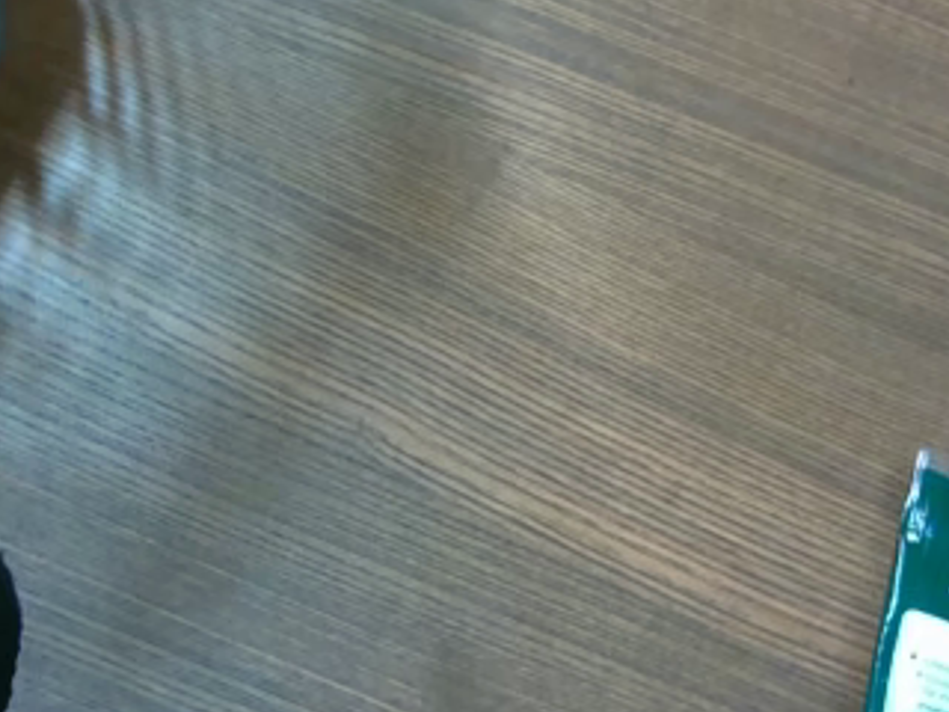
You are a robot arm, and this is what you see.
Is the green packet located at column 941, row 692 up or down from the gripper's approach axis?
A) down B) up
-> A)
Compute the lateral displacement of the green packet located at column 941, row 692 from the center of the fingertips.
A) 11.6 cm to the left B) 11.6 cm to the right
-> B)
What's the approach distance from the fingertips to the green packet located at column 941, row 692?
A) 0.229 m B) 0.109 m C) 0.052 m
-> B)
